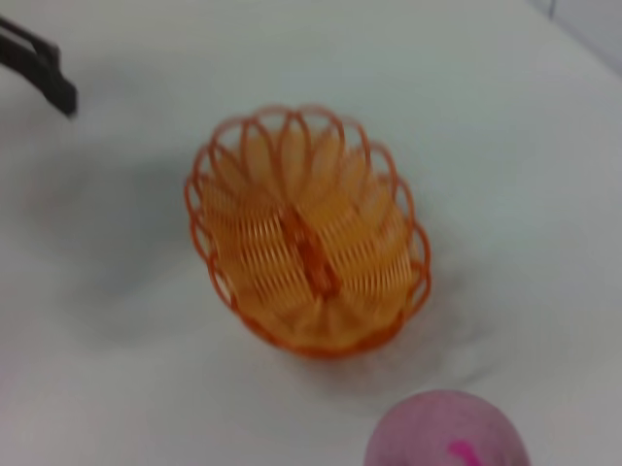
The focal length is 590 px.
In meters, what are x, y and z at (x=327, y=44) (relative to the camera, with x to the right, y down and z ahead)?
(0.008, -0.162, 0.501)

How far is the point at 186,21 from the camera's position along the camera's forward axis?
0.534 metres

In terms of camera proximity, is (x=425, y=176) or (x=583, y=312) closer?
(x=583, y=312)

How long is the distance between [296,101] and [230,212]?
13.1cm

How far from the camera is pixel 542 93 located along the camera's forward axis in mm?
446

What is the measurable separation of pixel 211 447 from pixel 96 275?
13.7cm

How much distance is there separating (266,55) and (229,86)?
0.047 metres

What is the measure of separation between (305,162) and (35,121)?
0.228 m

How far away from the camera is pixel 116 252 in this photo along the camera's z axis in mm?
382

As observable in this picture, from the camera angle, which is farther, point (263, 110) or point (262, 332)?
point (263, 110)

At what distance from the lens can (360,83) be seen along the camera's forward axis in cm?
46.7

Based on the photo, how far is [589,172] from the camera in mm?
397

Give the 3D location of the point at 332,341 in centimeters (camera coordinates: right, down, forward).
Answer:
(0.8, 5.5, 30.6)

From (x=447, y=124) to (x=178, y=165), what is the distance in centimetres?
19.8

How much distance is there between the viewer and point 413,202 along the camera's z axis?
1.284 feet

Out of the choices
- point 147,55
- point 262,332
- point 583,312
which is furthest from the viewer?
point 147,55

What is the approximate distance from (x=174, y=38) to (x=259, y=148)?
19.3 centimetres

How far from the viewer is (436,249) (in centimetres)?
36.7

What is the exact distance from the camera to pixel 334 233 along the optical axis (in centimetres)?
36.6

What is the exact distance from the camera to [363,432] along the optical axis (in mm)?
303

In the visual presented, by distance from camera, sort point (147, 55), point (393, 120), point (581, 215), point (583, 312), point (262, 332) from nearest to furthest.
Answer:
point (262, 332) < point (583, 312) < point (581, 215) < point (393, 120) < point (147, 55)

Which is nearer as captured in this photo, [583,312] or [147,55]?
[583,312]

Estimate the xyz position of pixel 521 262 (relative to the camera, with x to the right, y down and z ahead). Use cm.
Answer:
(12.4, 1.7, 35.8)
